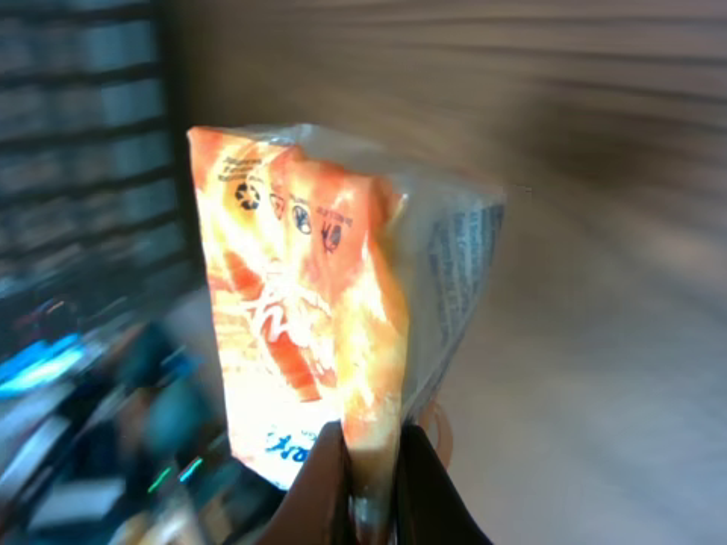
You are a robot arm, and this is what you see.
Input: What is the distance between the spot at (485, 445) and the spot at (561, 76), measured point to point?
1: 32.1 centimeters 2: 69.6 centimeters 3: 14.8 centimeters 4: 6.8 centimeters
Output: 3
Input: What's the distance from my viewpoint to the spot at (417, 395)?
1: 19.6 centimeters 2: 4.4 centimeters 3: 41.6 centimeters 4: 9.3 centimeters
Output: 4
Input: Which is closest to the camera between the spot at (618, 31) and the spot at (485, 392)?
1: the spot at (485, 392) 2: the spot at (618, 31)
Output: 2
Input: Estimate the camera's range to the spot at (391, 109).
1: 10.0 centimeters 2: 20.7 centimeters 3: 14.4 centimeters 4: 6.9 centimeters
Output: 2
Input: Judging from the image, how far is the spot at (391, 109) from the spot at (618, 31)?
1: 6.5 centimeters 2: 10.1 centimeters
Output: 2
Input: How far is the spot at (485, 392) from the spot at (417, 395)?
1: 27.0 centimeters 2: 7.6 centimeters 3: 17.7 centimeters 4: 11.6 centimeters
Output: 4
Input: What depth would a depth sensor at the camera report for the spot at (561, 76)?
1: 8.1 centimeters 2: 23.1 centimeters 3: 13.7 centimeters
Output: 3
